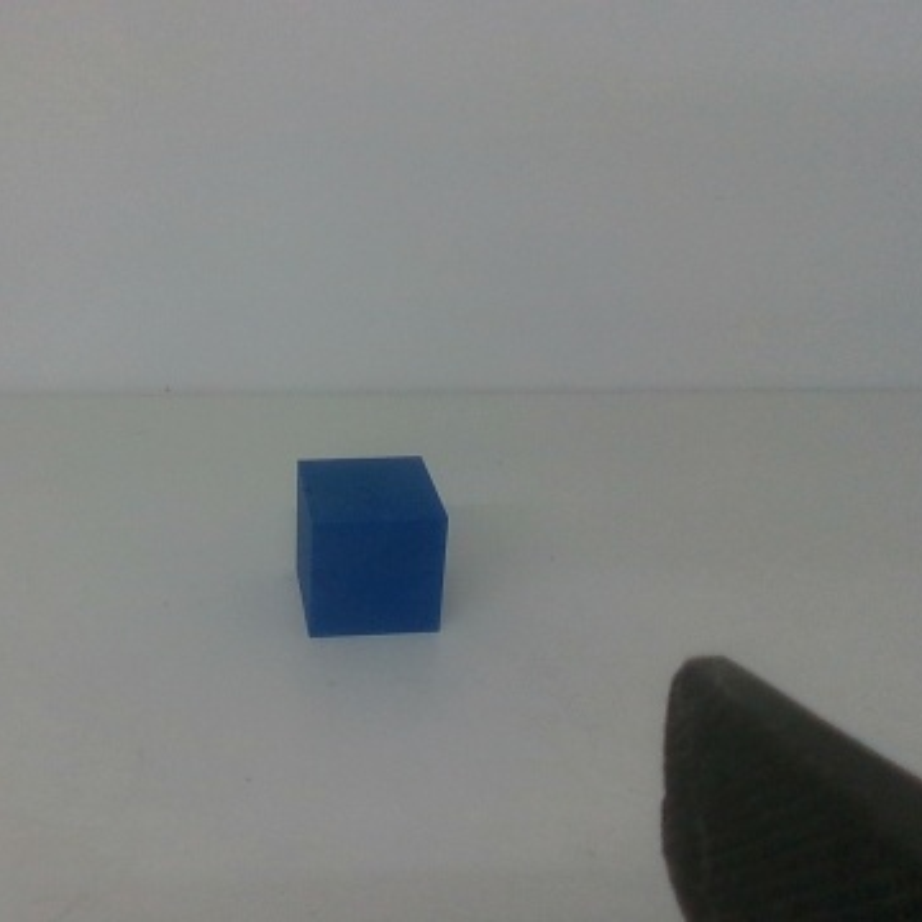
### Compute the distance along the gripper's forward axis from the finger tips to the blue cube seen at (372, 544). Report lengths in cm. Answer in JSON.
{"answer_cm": 27.5}

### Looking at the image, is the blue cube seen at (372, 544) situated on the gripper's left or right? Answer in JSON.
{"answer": "right"}

